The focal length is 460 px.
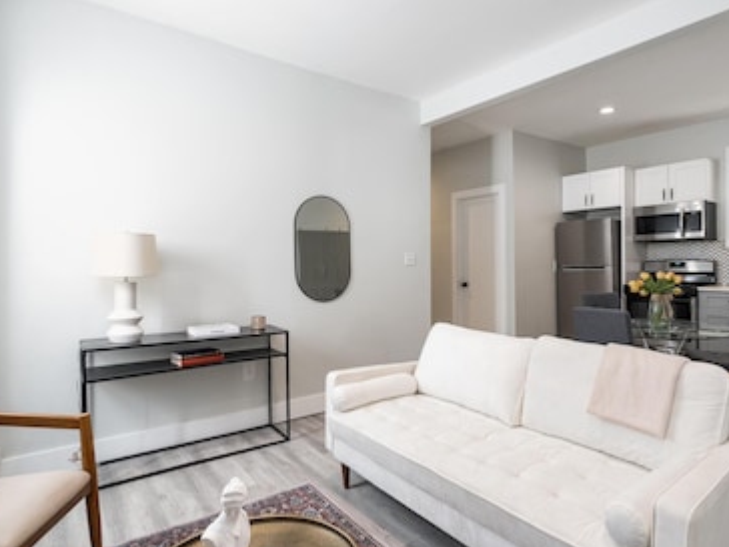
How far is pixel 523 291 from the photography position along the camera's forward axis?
5.14m

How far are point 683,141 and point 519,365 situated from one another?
422cm

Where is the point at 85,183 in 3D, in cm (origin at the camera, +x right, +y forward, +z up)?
(-159, 293, 54)

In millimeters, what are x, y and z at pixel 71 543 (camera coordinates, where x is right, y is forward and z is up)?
(-1221, 2186, -1153)

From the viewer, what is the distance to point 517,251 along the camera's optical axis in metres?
5.08

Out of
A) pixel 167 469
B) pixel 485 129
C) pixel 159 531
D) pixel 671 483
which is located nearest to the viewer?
pixel 671 483

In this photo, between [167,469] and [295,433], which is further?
[295,433]

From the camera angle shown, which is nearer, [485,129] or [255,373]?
[255,373]

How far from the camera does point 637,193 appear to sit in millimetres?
4915

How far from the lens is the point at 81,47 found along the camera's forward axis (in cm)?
291

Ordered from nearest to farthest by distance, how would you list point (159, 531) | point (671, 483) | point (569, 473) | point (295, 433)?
point (671, 483)
point (569, 473)
point (159, 531)
point (295, 433)

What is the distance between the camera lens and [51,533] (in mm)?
2285

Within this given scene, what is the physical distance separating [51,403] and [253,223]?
1580mm

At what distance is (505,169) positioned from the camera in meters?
5.07

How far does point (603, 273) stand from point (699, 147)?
5.62 feet

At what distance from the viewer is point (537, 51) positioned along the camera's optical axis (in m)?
3.15

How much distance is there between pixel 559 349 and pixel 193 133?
268 centimetres

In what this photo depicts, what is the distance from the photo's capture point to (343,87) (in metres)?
3.85

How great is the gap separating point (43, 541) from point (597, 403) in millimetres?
2438

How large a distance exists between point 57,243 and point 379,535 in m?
2.37

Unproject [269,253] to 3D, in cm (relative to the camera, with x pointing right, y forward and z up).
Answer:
(-66, 354, 16)

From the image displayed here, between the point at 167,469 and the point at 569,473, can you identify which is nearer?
the point at 569,473

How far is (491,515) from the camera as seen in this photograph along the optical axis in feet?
4.98
